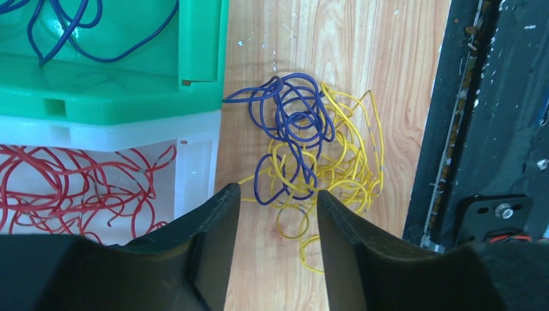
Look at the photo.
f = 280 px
Q1. How far does the camera sit from pixel (479,132)?
A1. about 22.6 cm

Q2. Quick check: how far is pixel (311,201) from pixel (527,222)?
A2. about 21.8 cm

Q3. Between pixel (527,222) and pixel (311,201), which is at greater depth?
A3. pixel (527,222)

Q4. Where along the depth axis is pixel (232,172), counting from the camera?
A4. about 20.2 cm

